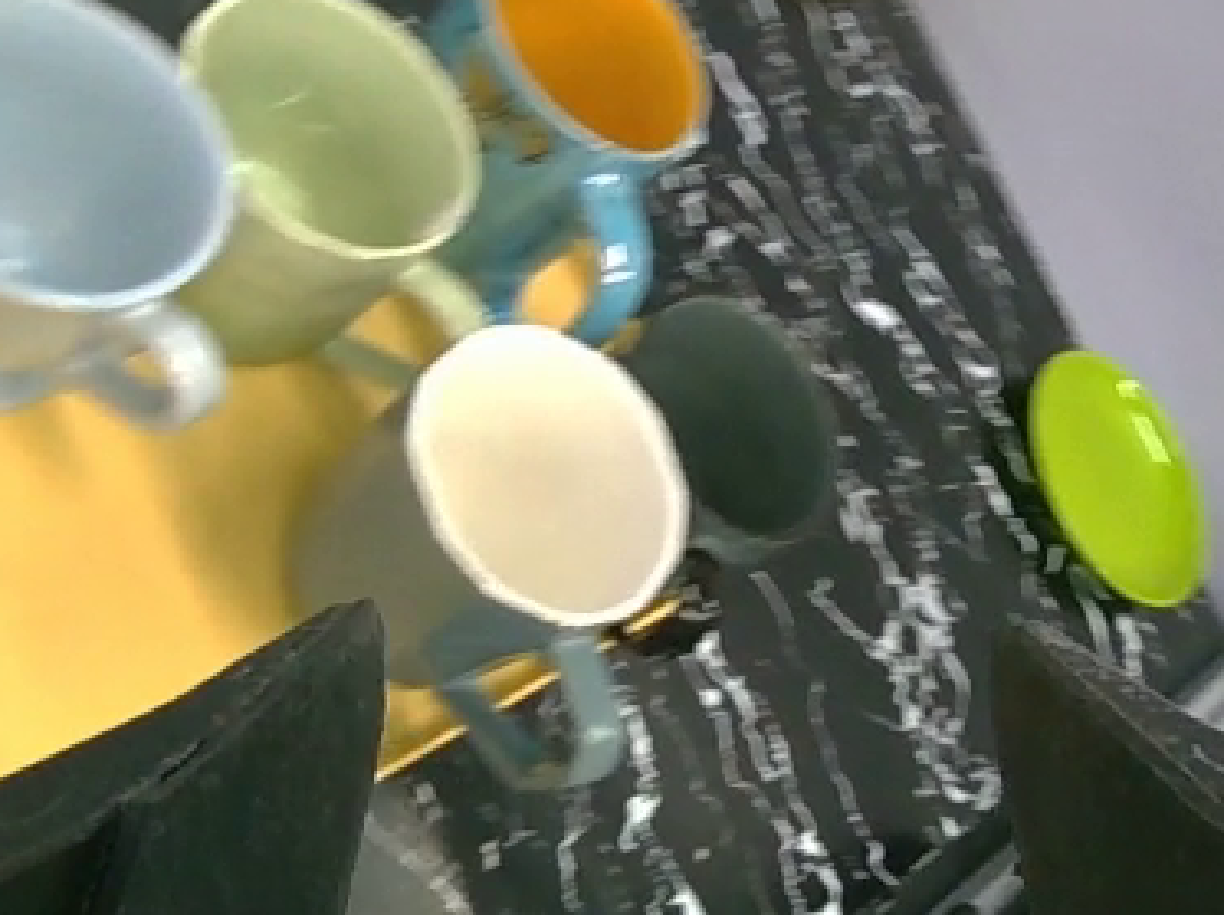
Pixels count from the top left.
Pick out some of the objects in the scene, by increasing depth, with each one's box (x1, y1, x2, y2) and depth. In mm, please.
- light blue cup: [292, 325, 689, 790], 331 mm
- dark green cup: [620, 298, 837, 571], 465 mm
- lime green plate: [1027, 351, 1208, 607], 731 mm

